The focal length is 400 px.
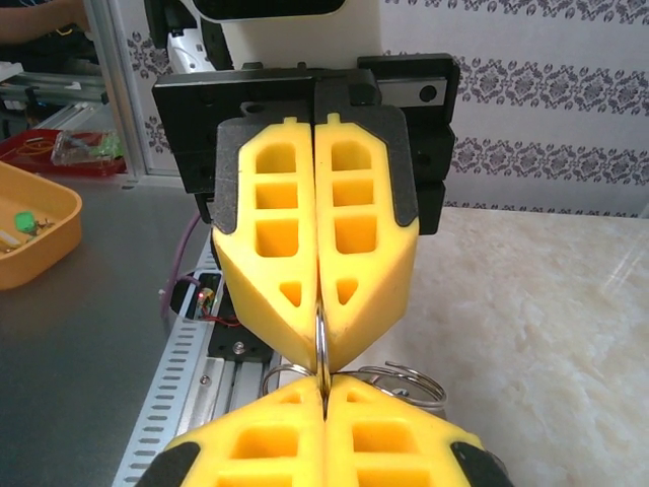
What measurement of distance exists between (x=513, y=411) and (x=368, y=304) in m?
0.403

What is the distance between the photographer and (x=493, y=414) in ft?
1.332

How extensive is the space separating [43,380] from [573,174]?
0.889 metres

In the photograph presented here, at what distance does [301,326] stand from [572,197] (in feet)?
2.861

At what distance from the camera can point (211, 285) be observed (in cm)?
52.4

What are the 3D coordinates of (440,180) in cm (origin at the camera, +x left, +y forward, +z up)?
(-4.5, 15.3, 2.6)

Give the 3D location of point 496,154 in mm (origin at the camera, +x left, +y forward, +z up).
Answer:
(-318, 736, 173)

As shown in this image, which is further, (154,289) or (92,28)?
(92,28)

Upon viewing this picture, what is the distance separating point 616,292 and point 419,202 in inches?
22.46

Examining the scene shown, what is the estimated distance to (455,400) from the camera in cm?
41.7

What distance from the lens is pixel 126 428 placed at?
1.210ft

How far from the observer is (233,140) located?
0.358 feet

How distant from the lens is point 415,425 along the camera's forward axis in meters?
0.069

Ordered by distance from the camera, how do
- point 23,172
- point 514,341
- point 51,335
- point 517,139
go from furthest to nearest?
point 517,139, point 23,172, point 514,341, point 51,335

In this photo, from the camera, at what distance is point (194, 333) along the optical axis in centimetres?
46.0

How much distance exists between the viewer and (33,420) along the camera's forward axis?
0.367 m

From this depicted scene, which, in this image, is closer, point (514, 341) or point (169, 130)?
point (169, 130)

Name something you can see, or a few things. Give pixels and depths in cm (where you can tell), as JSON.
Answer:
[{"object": "orange tray", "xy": [41, 218], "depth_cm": 58.2}, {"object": "keyring", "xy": [320, 335]}]
